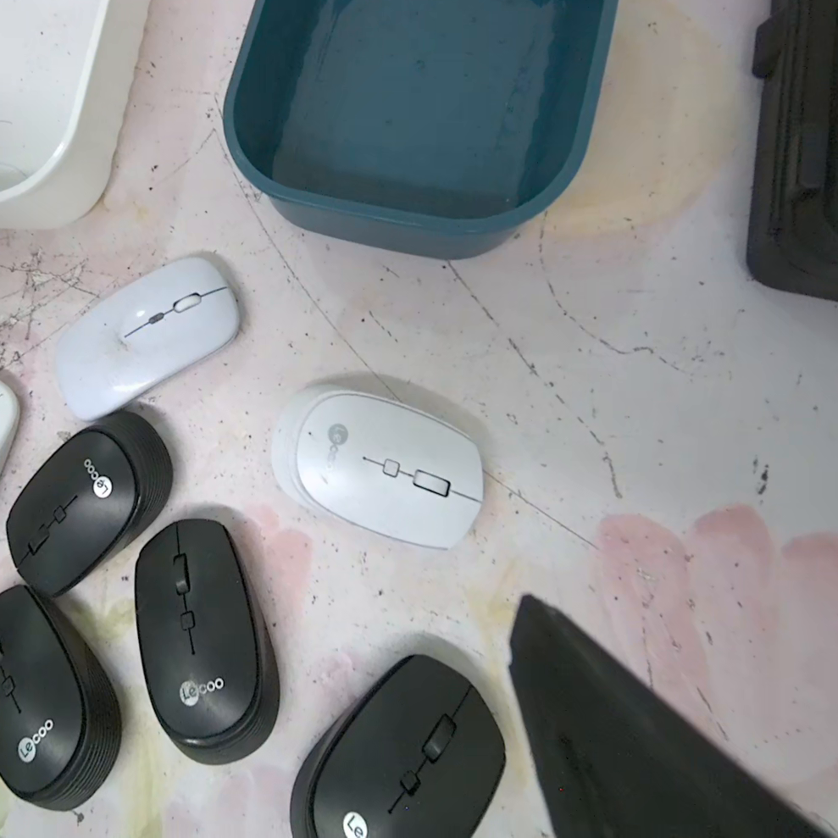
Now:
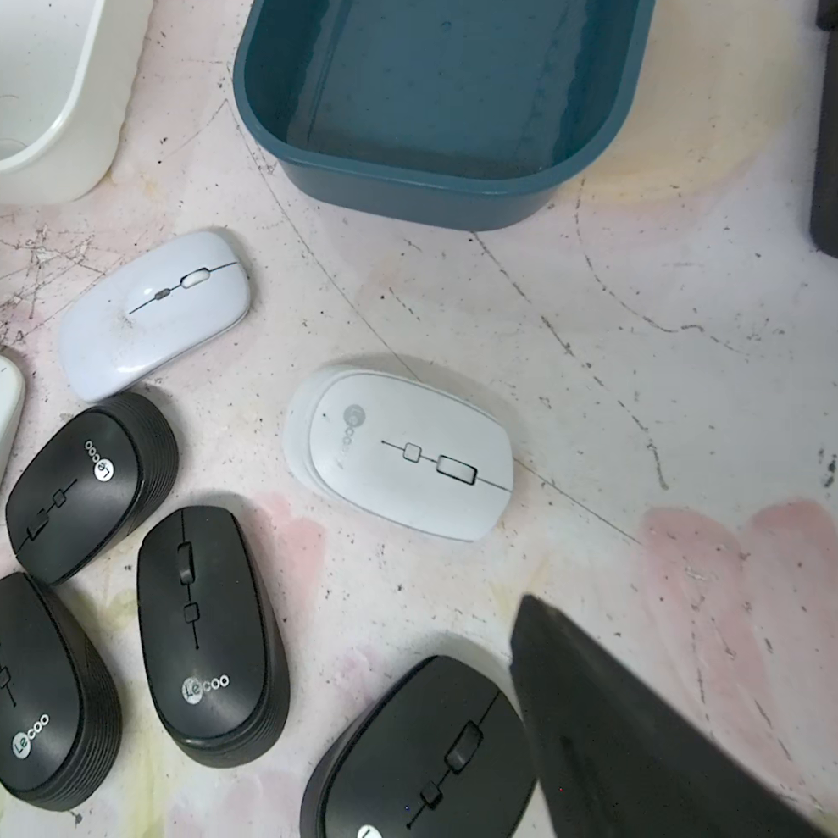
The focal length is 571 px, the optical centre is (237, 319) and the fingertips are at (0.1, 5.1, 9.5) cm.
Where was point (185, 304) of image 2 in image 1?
[177, 328]
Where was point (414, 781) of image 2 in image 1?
[394, 771]
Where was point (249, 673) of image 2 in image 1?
[242, 675]
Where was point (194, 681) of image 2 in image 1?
[190, 684]
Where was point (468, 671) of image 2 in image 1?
[443, 668]
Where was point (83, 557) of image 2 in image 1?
[82, 569]
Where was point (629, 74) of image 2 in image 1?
[585, 118]
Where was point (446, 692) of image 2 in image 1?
[423, 688]
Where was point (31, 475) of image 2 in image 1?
[31, 492]
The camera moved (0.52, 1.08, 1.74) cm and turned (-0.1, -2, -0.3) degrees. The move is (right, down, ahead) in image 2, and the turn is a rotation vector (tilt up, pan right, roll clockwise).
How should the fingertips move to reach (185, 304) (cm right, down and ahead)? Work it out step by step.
Same point in image 1: (177, 328)
Lens distortion: small, but non-square pixels can throw off triangulation
Estimated depth ≈ 28.8 cm
Right of the camera = (x − centre x) × depth / focal length = (185 − 237) × 28.8 / 571 = -2.6 cm
Down from the camera = (y − centre y) × depth / focal length = (304 − 319) × 28.8 / 571 = -0.8 cm
Offset = (right, down, depth) − fingertips = (-2.6, -0.8, 28.8) − (0.1, 5.1, 9.5) = (-2.7, -5.9, 19.3) cm
Would closing now pinch that exact spot? no
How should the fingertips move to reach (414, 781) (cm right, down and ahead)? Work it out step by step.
Same point in image 1: (394, 771)
Lens distortion: small
Without the rotation = (394, 771) rotated by (0.1, 2, 0.3) degrees = (413, 775)
Shift in y = 775 − 781 = -6 px, too small to triangulate
Estimated depth ≈ 21.4 cm
Right of the camera ≈ 6.7 cm
Down from the camera ≈ 16.2 cm
Offset = (right, down, depth) − fingertips = (6.7, 16.2, 21.4) − (0.1, 5.1, 9.5) = (6.6, 11.1, 11.9) cm
Would closing now pinch that exact spot? no
